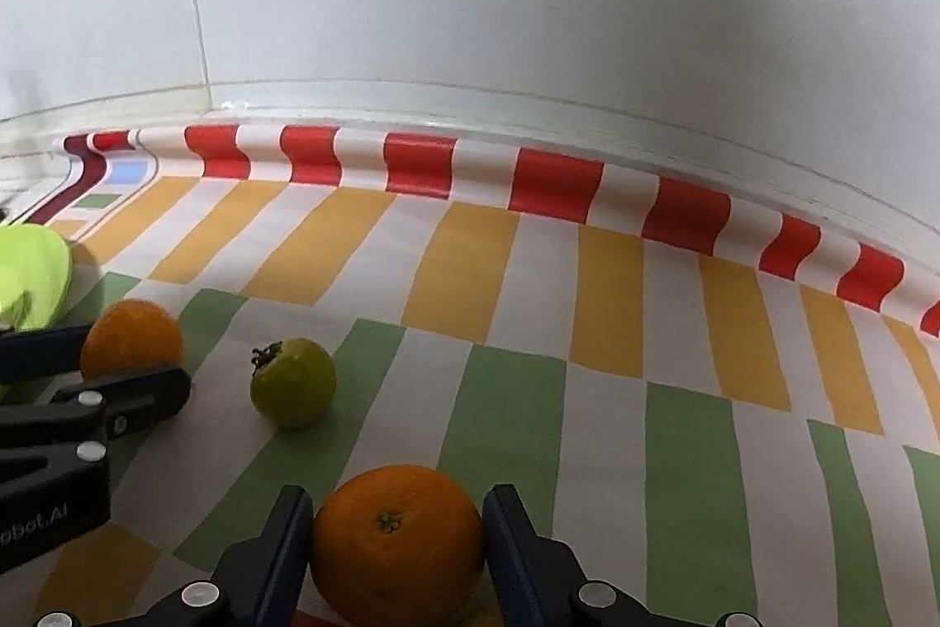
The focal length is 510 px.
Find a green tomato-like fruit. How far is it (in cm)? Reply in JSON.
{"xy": [291, 391], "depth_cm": 15.5}
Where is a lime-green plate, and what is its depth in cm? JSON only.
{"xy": [25, 264], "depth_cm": 22.9}
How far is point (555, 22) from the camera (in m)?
0.21
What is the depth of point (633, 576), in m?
0.13
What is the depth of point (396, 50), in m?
0.24
